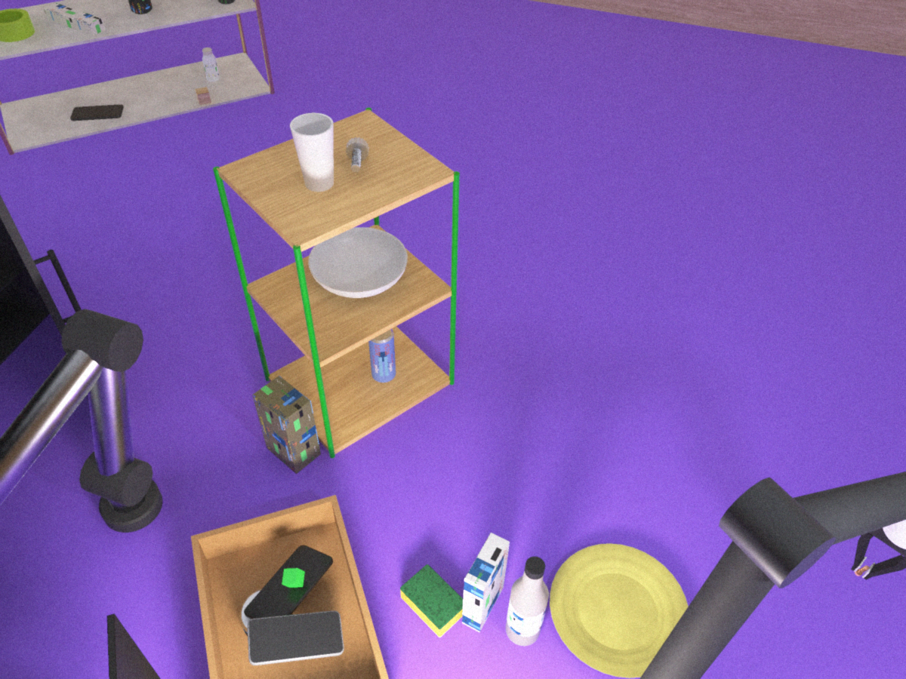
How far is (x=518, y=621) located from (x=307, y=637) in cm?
34.2

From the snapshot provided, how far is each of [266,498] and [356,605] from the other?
29.0 centimetres

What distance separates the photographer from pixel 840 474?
5.128 ft

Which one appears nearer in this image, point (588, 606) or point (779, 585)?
point (779, 585)

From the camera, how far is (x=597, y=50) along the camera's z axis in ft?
9.111

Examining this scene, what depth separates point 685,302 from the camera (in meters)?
1.896

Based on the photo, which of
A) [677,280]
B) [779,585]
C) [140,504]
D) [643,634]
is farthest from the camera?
[677,280]

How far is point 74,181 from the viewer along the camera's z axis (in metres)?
2.197

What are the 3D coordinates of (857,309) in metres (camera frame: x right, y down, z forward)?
(0.982, -0.072, 1.889)

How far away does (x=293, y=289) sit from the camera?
1499 millimetres

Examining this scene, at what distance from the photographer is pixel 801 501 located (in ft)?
1.906

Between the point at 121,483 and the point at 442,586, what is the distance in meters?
0.588

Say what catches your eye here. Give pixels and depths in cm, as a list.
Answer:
- phone (294,637): 125.4 cm
- box (485,582): 121.5 cm

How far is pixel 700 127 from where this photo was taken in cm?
243.9

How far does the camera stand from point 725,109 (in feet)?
8.263

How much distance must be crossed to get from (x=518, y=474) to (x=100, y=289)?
1.121 m

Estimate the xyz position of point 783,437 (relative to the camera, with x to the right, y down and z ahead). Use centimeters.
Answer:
(69.0, 20.4, 162.4)
